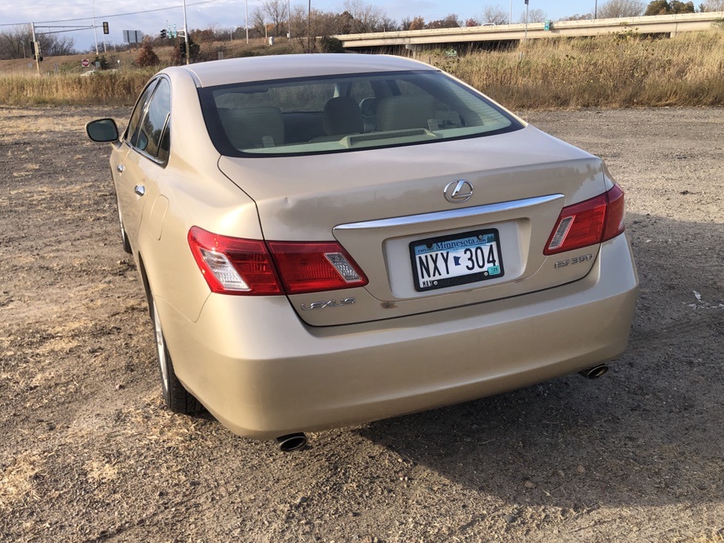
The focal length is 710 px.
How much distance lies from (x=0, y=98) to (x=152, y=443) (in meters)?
24.5

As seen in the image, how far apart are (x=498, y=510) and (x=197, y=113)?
2.05m

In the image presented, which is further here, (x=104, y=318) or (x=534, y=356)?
(x=104, y=318)

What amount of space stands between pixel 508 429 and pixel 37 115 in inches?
761

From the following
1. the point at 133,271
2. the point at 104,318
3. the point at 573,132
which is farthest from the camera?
the point at 573,132

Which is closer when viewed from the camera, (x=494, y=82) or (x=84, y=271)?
(x=84, y=271)

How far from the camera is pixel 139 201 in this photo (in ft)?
11.5

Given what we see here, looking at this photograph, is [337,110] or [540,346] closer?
[540,346]

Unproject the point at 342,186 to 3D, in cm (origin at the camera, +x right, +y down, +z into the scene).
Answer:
(-6, -29, 240)

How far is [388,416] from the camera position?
8.21ft

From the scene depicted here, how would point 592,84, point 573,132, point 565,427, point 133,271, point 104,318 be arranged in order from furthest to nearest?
1. point 592,84
2. point 573,132
3. point 133,271
4. point 104,318
5. point 565,427

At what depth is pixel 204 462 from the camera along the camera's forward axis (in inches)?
115

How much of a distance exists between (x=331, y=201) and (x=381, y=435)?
49.6 inches

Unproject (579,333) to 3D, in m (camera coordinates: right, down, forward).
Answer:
(0.82, 0.23, 2.70)

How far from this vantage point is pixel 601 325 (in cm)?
275

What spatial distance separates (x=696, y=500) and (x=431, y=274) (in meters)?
1.29

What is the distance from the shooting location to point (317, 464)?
2926mm

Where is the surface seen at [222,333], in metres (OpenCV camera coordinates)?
(-0.46, 0.20, 2.34)

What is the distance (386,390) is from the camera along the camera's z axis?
242 centimetres

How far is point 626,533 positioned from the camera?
96.8 inches

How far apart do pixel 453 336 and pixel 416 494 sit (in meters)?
0.69

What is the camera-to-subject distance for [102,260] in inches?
226

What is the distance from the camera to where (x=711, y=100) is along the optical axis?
16.6 meters
